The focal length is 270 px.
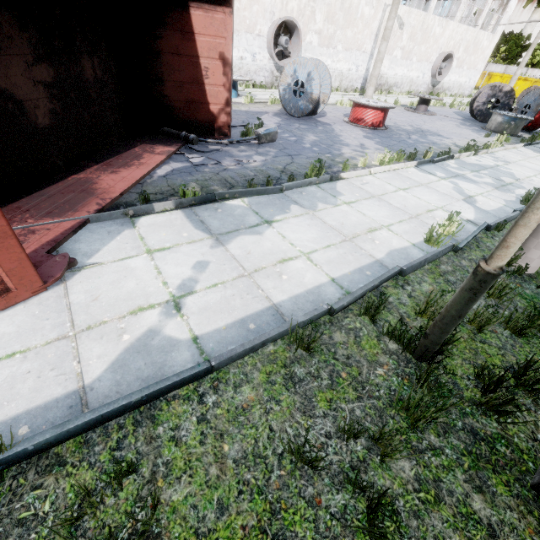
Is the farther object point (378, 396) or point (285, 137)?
point (285, 137)

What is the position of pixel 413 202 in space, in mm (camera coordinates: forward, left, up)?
(6184, -3295, 1556)

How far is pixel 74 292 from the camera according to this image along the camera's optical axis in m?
3.07

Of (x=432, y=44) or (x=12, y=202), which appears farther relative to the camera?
(x=432, y=44)

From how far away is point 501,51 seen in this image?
44.0m

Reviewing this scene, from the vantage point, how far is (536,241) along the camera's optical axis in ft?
13.8

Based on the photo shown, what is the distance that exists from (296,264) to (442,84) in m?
33.6

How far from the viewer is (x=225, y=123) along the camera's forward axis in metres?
7.80

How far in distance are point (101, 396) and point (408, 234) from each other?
16.8 ft

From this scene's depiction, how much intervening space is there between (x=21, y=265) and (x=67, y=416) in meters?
1.54

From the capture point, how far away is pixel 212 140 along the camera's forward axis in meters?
7.32

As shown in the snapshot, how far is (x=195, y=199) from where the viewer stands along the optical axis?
4828 mm

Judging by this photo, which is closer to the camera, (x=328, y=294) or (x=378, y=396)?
(x=378, y=396)

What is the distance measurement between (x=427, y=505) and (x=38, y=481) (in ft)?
8.93

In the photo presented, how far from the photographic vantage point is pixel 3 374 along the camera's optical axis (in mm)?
2312

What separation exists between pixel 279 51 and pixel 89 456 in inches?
820

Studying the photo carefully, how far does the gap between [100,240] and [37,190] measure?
6.01 feet

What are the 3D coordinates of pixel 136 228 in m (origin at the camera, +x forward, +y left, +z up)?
(4.16, 2.06, 0.64)

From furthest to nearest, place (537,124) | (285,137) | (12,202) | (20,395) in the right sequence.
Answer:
(537,124) > (285,137) > (12,202) > (20,395)

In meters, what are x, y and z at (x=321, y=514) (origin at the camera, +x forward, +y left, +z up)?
(1.86, -0.36, -1.68)

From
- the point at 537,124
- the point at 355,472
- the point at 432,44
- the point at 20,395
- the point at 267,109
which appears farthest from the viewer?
the point at 432,44

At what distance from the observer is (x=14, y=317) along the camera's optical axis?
2.74 meters

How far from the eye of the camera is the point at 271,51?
15664mm
